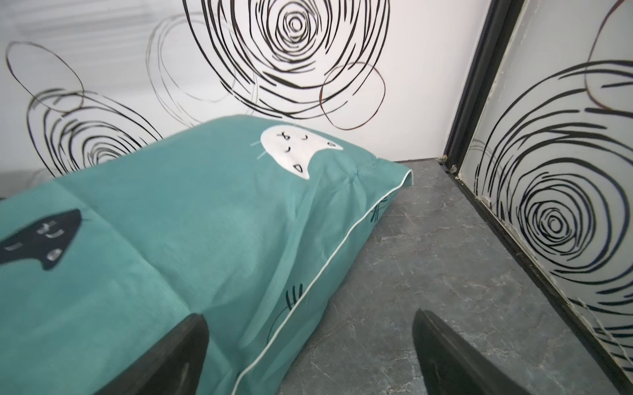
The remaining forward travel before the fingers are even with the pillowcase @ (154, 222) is 7.4 centimetres.
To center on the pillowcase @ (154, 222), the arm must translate left.
